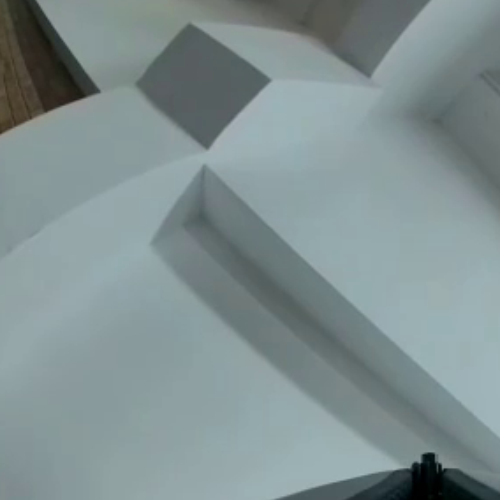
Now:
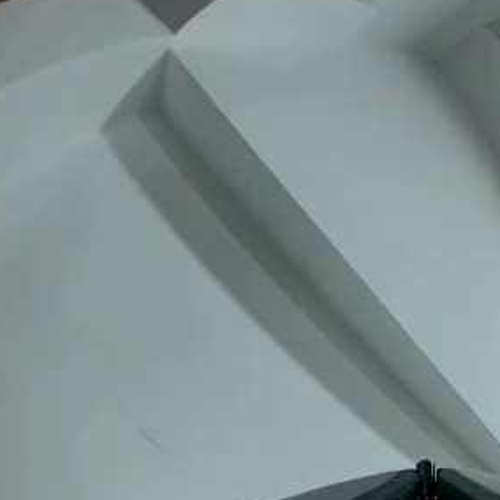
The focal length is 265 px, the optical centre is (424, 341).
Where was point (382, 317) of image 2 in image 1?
[440, 395]
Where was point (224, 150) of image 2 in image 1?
[279, 262]
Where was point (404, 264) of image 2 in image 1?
[451, 342]
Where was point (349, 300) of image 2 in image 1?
[408, 382]
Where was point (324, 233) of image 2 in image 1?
[384, 332]
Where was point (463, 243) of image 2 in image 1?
[496, 304]
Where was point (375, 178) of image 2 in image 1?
[414, 265]
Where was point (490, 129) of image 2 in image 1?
[497, 176]
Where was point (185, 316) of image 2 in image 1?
[269, 418]
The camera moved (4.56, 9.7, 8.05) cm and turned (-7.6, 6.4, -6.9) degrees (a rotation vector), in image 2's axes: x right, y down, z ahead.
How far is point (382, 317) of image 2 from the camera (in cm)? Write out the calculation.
In image 1: (440, 395)
Lens distortion: small
Corrected for the turn = (440, 395) rotated by (7.6, -6.4, 6.9) degrees = (406, 359)
Disparity in y = 359 - 317 = 42 px
Pixels from centre = 359 - 341 = 18 px
Depth = (focal length * move down - pixels from centre * move ahead) / disparity = (265 * 9.7 - 18 * 8.05) / 42 = (2570.5 - 144.9) / 42 = 2425.6 / 42 = 57.8 cm
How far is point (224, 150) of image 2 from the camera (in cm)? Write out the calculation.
In image 1: (279, 262)
Lens distortion: too large to triangulate
Estimated depth: about 38.1 cm
